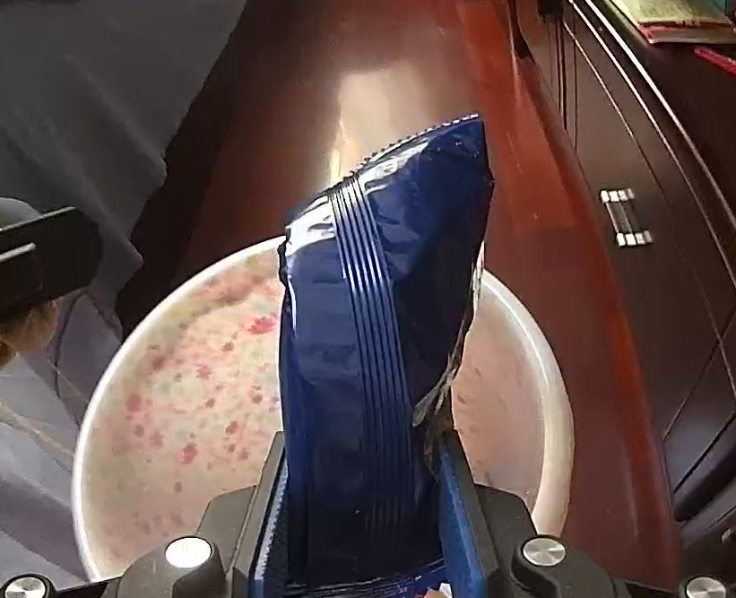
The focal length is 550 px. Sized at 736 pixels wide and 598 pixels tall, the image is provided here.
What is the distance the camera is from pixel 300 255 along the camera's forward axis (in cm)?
11.7

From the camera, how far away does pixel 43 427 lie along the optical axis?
340 millimetres

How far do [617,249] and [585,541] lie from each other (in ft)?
1.14

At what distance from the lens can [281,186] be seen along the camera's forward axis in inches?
40.13

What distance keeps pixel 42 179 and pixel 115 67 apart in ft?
0.89

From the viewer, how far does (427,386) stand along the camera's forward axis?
114 mm

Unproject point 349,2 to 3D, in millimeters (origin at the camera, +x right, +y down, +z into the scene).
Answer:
(-57, -929, 1542)

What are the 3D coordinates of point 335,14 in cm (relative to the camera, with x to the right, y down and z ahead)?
(-9.5, -85.7, 149.9)

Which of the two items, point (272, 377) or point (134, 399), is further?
point (272, 377)

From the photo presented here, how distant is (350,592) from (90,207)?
27.54 inches

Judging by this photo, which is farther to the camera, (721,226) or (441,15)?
(441,15)

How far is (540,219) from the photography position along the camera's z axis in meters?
0.82

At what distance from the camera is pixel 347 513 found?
0.11 metres

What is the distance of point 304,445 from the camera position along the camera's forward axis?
0.354 feet

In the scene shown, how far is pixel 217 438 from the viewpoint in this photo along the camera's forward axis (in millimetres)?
322

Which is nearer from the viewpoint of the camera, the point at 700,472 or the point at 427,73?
the point at 700,472

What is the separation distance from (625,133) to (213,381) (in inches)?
17.62
